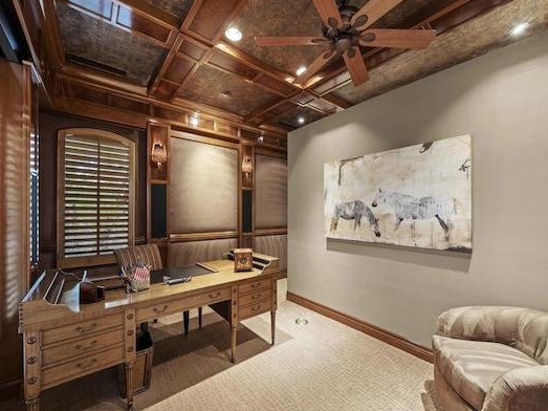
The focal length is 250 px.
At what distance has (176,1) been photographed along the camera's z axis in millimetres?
2262

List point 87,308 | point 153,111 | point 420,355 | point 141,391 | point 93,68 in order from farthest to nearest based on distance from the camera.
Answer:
point 153,111 > point 93,68 > point 420,355 > point 141,391 > point 87,308

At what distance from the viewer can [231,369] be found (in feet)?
7.74

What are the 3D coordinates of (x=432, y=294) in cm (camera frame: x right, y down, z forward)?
(162, 91, 247)

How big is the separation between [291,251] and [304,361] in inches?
74.5

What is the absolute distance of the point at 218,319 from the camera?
346 centimetres

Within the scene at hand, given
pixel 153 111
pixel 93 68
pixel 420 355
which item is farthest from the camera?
pixel 153 111

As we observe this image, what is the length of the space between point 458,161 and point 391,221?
86 centimetres

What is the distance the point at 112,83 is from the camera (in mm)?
3517

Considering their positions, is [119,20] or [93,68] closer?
[119,20]

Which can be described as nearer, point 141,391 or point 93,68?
point 141,391

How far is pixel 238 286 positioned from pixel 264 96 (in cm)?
308

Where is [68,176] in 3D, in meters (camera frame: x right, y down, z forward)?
(-2.64, -0.36, 3.27)

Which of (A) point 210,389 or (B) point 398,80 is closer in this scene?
(A) point 210,389

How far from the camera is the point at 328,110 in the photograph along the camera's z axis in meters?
4.51

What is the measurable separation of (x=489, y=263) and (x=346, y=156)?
1942 millimetres

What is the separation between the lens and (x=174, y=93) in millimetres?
3835

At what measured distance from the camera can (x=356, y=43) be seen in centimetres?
219

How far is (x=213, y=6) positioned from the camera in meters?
2.23

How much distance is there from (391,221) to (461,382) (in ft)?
5.25

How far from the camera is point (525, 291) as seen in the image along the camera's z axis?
195cm

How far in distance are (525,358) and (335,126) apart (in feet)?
9.81

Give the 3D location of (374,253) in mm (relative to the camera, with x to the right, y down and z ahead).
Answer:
(1238, 589, 2989)
